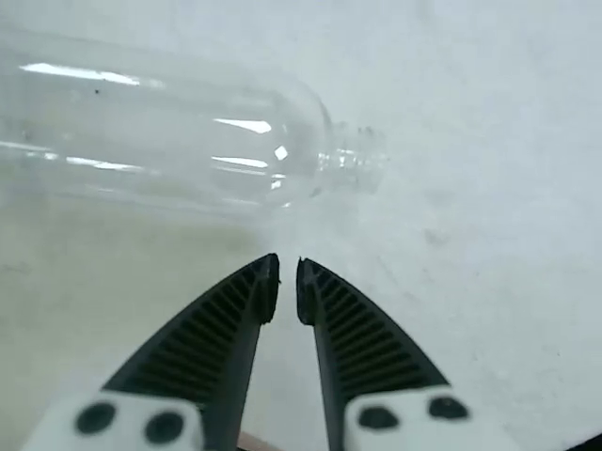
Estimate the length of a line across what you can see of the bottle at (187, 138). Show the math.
Real span ≈ 5.0 cm
Endpoints: (179, 209), (196, 60)
Span in the image = √((196 - 179)² + (209 - 60)²) = 150 px
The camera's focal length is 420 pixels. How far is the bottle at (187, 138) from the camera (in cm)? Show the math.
Depth = focal length · real span / span in the image = 420 · 5.0 / 150 = 14.0 cm
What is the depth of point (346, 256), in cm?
15.6
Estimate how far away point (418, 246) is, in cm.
15.6
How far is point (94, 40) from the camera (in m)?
0.134
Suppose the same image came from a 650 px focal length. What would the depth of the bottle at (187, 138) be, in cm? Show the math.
Depth = focal length · real span / span in the image = 650 · 5.0 / 150 = 21.7 cm
